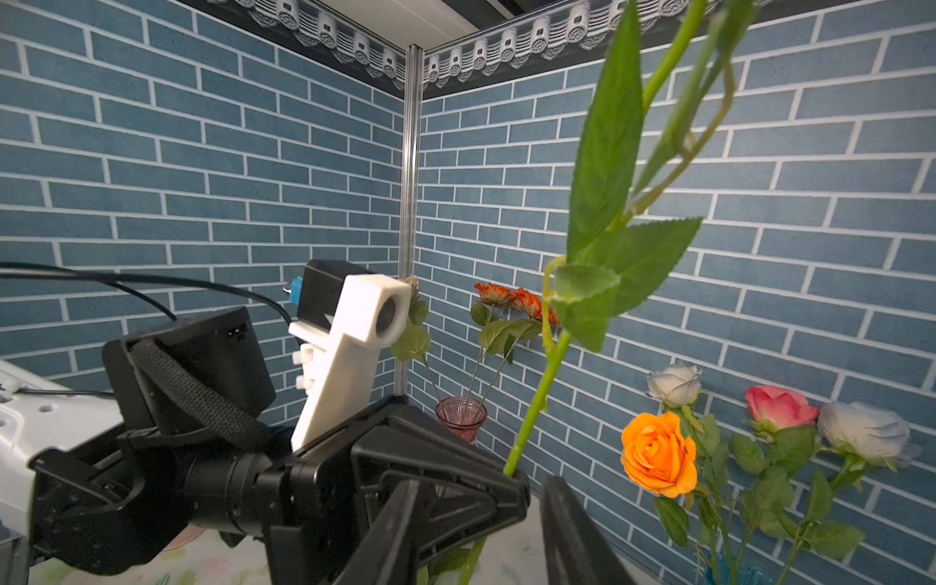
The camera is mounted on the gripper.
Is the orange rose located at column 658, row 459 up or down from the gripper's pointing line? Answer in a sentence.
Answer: For pointing at the orange rose located at column 658, row 459, the required vertical shift in gripper coordinates is down.
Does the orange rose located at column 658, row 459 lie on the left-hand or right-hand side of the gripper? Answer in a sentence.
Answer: To line up with the orange rose located at column 658, row 459, the gripper must shift right.
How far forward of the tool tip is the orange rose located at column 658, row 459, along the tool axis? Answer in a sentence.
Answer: Ignoring sideways offset, the orange rose located at column 658, row 459 is ahead of the fingertips along the tool axis by 6.8 inches.
